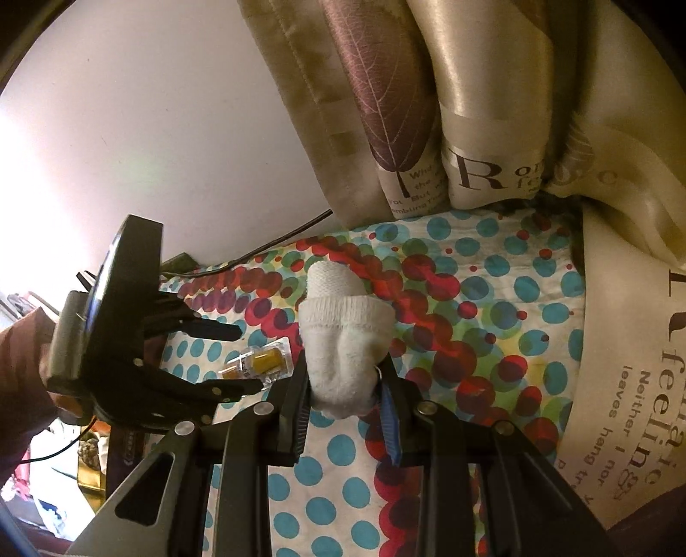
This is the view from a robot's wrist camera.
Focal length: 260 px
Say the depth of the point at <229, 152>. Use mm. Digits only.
223
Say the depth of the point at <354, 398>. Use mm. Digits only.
94
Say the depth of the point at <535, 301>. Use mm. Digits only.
168
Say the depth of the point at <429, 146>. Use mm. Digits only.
171
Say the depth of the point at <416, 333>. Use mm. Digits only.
195
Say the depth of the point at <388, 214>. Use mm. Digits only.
263
